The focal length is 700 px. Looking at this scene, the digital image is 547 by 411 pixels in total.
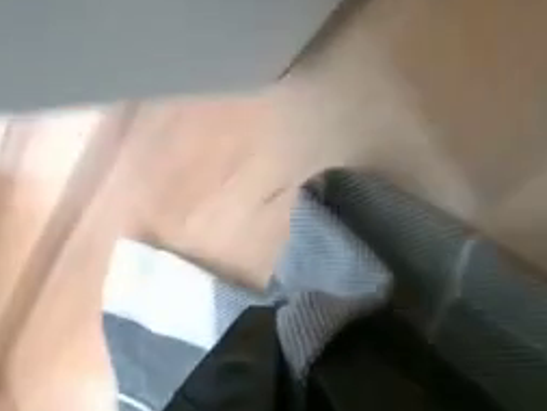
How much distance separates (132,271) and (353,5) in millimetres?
102

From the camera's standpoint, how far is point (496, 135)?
10.8cm

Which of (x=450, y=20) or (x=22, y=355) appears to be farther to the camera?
(x=22, y=355)

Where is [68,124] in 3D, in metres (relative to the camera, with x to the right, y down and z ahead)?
(-0.064, -0.025, 0.215)

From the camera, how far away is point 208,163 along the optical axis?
0.163m

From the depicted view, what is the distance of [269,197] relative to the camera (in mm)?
149

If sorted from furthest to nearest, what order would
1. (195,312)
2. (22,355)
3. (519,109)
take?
1. (22,355)
2. (195,312)
3. (519,109)

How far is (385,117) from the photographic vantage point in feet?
0.404

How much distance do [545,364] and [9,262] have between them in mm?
220

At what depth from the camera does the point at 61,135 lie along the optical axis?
220mm

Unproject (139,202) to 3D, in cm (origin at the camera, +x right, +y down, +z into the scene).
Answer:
(-3.7, -0.1, 18.9)

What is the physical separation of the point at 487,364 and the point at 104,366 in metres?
0.141

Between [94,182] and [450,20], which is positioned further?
[94,182]

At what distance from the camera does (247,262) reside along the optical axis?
0.157 meters

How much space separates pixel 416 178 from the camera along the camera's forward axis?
0.120m

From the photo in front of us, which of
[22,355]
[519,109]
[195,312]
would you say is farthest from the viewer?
[22,355]

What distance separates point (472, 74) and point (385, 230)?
0.030m

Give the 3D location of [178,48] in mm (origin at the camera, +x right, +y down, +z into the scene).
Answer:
(-16, -25, 113)

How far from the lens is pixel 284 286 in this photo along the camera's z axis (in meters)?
0.138

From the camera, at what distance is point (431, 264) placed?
0.117 m

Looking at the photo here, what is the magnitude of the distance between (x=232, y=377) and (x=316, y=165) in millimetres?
68

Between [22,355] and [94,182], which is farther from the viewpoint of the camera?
[22,355]

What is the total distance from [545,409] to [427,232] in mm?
32
